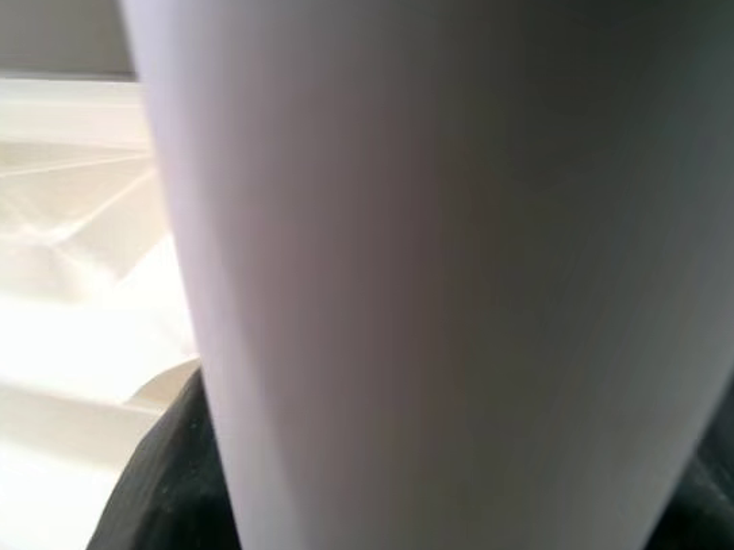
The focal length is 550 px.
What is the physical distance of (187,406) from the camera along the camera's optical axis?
6.7 cm

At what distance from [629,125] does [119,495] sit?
0.06 m

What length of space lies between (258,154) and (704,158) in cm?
3.8

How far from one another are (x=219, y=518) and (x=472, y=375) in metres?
0.03

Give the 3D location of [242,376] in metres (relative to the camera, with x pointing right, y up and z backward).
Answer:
(-0.014, -0.011, -0.061)

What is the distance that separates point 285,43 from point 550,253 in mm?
28

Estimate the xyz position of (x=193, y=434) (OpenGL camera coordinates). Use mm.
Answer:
(-21, -19, -65)

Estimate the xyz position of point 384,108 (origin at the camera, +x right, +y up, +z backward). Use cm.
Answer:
(0.1, 1.3, -4.4)

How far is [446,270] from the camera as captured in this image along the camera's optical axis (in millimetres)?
48

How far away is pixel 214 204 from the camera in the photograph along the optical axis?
55 mm

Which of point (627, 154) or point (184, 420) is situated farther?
point (184, 420)

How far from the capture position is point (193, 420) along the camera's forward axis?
0.216 feet

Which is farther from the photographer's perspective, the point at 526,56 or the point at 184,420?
the point at 184,420

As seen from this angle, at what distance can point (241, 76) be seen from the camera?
48 mm

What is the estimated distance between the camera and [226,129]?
0.05 m

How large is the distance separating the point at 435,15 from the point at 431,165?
11 millimetres

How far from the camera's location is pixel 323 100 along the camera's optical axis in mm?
45

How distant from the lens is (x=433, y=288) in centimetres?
4.9

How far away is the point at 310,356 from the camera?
2.20 inches
